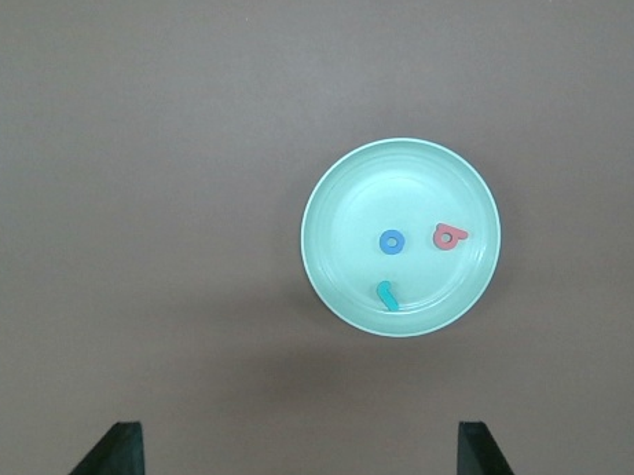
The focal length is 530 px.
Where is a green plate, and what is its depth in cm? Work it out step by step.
Position in the image: (394, 277)
Edge pixels: (301, 238), (499, 238)
Size in the image = 499 - 301 = 198 px
Real size ≈ 19.6 cm
Distance = focal length · real size / size in the image = 530 · 19.6 / 198 = 52.5 cm
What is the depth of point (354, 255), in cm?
54.9
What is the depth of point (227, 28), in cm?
52.7
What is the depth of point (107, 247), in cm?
55.0
